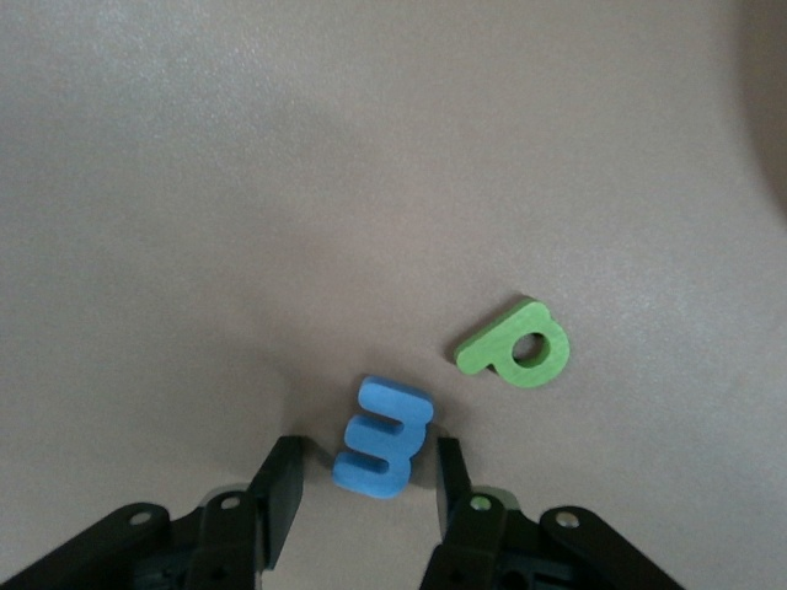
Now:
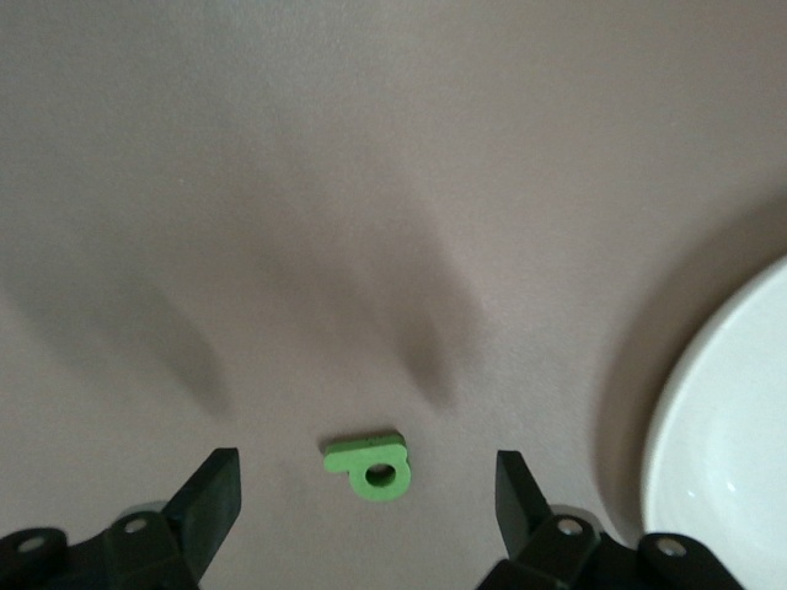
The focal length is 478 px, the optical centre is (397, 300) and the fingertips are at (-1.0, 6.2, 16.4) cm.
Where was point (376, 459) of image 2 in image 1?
[516, 334]
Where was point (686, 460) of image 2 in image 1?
out of view
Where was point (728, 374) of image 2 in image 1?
out of view
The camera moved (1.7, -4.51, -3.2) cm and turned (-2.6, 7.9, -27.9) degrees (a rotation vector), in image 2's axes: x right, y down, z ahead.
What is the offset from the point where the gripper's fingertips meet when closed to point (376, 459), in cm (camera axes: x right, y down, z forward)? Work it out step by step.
In image 1: (516, 334)
Lens distortion: small
With the camera's turn undone = (516, 334) rotated by (2.6, -7.9, 27.9) degrees = (426, 347)
Parallax in y = 347 − 459 = -112 px
Pixels from centre = 347 − 300 = 47 px
Depth = (focal length × move down − pixels from centre × move ahead) ÷ parallax = (478 × (-4.51) − 47 × (-3.2)) ÷ (-112) = (-2155.78 − (-150.4)) ÷ (-112) = -2005.38 ÷ (-112) = 17.9 cm
Right of the camera = (x − centre x) × depth ÷ focal length = (376 − 397) × 17.9 ÷ 478 = -0.8 cm
Down from the camera = (y − centre y) × depth ÷ focal length = (459 − 300) × 17.9 ÷ 478 = 6.0 cm
Offset = (right, down, depth) − fingertips = (-0.8, 6.0, 17.9) − (-1.0, 6.2, 16.4) = (0.2, -0.2, 1.5) cm
Would the fingertips close on that exact spot? maybe
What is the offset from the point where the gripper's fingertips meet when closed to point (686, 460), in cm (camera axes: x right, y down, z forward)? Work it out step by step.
In image 1: out of view, so can't triangulate
Depth by eye ≈ 18.1 cm
Right of the camera ≈ 11.1 cm
Down from the camera ≈ 6.1 cm
Offset = (right, down, depth) − fingertips = (11.1, 6.1, 18.1) − (-1.0, 6.2, 16.4) = (12.1, -0.1, 1.7) cm
Would the fingertips close on that exact spot? no
